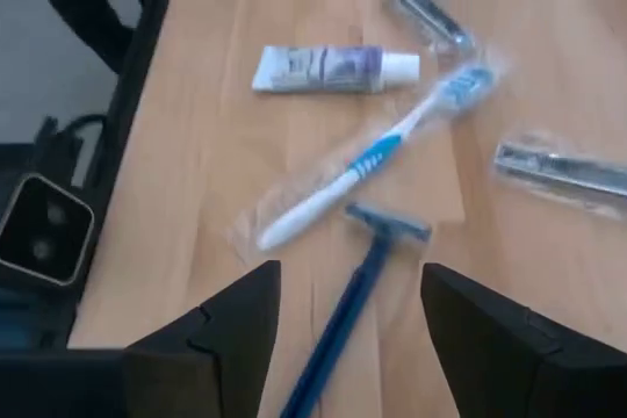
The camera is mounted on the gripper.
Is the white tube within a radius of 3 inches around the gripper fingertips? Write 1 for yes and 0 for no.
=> 0
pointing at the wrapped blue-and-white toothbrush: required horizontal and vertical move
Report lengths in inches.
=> right: 0.5, up: 0.4
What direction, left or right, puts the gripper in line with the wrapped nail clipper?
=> right
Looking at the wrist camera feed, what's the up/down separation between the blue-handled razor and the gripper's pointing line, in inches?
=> down: 1.5
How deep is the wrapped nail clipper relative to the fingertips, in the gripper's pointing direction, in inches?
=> 3.4
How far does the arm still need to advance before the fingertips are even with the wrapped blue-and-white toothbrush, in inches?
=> 3.8
